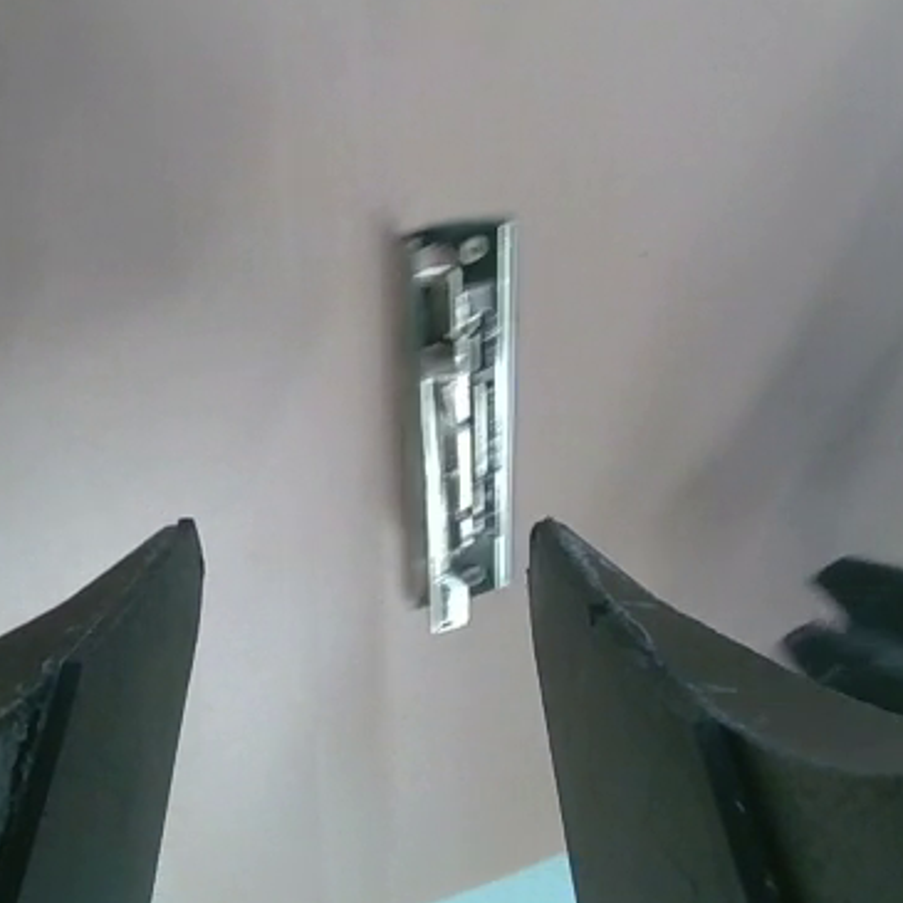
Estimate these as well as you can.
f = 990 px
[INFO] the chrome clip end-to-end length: 0.105 meters
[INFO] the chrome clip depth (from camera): 0.229 meters
